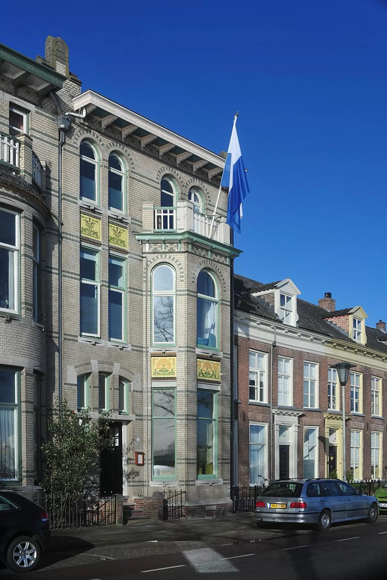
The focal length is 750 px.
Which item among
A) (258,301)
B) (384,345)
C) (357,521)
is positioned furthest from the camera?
(384,345)

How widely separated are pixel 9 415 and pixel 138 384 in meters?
6.01

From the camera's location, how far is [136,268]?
25.0m

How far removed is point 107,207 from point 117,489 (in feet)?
29.7

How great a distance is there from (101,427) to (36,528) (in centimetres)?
889

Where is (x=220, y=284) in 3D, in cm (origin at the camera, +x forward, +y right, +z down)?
(2662, 95, -21)

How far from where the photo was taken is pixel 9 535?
1291cm

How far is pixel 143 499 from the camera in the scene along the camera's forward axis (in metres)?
23.5

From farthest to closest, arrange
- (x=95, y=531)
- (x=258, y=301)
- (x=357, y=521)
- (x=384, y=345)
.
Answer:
1. (x=384, y=345)
2. (x=258, y=301)
3. (x=357, y=521)
4. (x=95, y=531)

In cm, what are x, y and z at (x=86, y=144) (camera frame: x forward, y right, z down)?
(2430, -350, -474)

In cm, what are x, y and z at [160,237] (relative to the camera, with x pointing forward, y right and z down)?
(2517, -110, -178)

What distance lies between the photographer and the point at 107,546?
53.7 feet

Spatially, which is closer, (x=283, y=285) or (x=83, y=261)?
(x=83, y=261)

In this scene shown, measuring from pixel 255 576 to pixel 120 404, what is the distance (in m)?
12.1

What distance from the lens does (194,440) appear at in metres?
24.5

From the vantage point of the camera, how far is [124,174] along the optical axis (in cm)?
2539

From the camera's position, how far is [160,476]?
24188mm

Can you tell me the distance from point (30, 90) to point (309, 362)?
19616 millimetres

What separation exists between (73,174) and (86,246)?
2300 mm

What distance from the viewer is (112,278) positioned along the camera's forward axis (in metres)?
24.5

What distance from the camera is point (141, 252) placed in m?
25.4

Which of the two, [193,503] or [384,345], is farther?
[384,345]

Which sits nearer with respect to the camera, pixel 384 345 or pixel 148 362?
pixel 148 362
